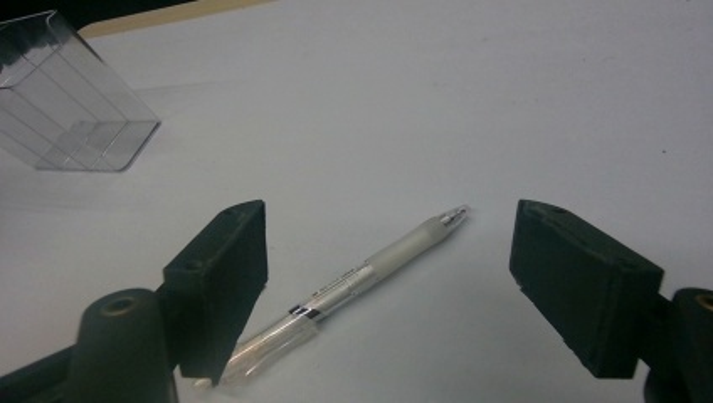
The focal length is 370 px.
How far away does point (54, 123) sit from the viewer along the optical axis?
247 millimetres

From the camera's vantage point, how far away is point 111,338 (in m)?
0.055

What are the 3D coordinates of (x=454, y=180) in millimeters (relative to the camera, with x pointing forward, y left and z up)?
(189, -51, 10)

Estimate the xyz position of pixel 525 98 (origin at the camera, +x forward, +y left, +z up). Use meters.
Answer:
(0.206, -0.096, 0.058)

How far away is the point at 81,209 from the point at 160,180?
7.1cm

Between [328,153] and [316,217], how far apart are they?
47mm

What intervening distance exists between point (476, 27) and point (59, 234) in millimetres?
338

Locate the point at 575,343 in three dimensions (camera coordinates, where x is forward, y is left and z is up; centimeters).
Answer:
(7.6, -4.6, -3.0)

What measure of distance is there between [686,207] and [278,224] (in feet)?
0.620

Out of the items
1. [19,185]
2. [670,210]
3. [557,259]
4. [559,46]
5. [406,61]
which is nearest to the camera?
[557,259]

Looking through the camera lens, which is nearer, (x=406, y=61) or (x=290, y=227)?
(x=290, y=227)

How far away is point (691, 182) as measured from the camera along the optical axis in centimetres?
15.2

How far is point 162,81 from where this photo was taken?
0.363 metres

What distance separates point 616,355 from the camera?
6.8 centimetres

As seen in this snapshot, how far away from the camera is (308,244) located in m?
0.194

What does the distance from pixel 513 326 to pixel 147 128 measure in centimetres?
30.8

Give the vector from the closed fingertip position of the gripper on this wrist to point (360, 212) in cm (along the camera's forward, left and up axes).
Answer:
(8.3, 0.6, 0.0)

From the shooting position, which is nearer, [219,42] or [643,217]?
[643,217]

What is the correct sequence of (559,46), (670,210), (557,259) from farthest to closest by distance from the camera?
(559,46) > (670,210) > (557,259)

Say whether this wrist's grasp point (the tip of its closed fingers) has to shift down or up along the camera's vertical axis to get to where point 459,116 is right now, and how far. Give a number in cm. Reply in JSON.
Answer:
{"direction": "up", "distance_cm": 5.6}

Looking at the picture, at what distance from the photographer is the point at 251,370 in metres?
0.160

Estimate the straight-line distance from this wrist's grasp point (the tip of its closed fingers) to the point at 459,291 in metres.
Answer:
0.065

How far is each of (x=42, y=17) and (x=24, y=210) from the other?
157 mm

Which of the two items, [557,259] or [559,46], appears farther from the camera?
[559,46]

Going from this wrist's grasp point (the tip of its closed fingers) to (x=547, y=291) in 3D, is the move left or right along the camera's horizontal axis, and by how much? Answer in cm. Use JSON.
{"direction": "right", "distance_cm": 3.6}

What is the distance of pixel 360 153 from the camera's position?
0.220 m

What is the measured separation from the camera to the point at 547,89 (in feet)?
0.672
